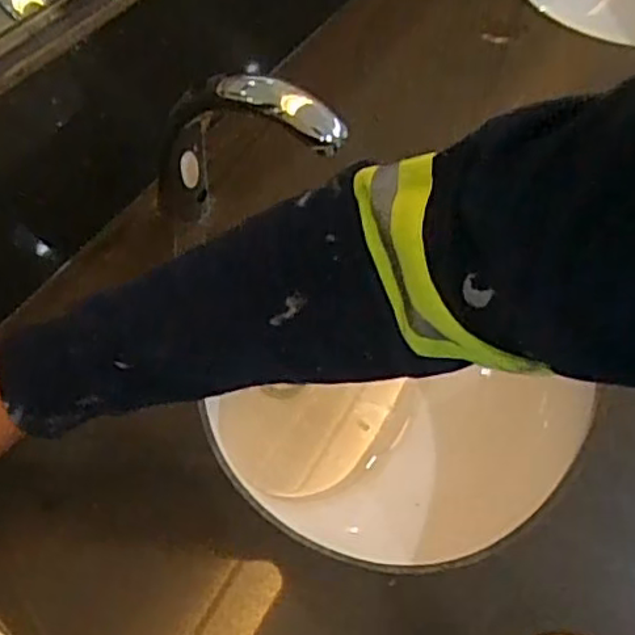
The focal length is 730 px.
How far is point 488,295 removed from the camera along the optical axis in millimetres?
338

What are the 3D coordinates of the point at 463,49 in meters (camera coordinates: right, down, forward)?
(0.253, -0.475, 1.322)

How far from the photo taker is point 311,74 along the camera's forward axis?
121.4 cm

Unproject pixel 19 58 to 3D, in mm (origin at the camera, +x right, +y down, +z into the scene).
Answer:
(-208, -180, 487)

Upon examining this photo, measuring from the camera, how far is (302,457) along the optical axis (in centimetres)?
73.5

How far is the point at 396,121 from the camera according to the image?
1370 mm

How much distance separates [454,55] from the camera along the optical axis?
1331 millimetres

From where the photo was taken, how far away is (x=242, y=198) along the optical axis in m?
0.812

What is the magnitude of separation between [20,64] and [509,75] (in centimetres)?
108.5

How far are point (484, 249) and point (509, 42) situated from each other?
111.6cm

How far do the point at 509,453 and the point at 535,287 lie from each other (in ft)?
1.387

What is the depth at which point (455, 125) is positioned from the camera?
4.816 ft

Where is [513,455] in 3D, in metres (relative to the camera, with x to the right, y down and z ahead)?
(0.184, 0.132, 0.719)

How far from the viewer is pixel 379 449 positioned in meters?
0.737

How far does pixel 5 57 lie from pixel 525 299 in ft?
1.250

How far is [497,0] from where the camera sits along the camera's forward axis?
1.296 metres

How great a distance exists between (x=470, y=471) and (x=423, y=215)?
0.436 meters

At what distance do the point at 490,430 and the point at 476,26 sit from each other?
846 mm
